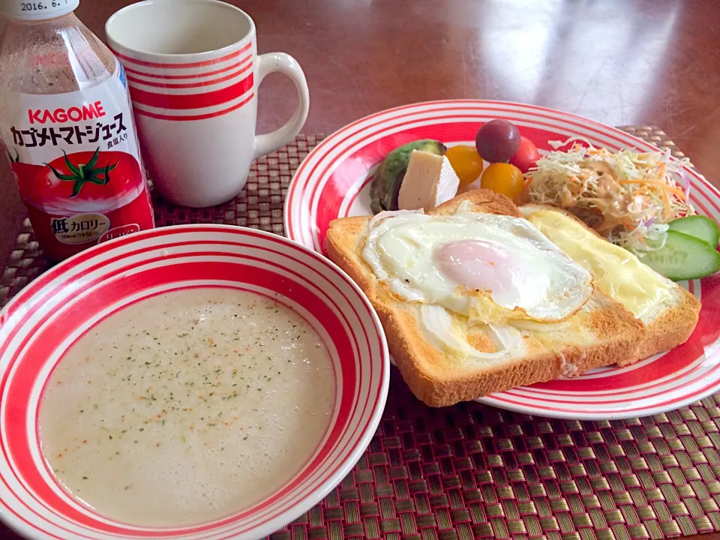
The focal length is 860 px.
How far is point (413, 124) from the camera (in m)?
0.486
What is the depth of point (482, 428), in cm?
34.6
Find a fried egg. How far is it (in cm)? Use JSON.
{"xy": [477, 265], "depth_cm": 38.2}
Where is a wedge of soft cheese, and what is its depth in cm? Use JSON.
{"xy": [427, 182], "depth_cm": 43.7}
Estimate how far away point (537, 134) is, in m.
0.495
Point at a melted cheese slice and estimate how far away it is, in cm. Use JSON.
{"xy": [607, 264], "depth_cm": 40.5}
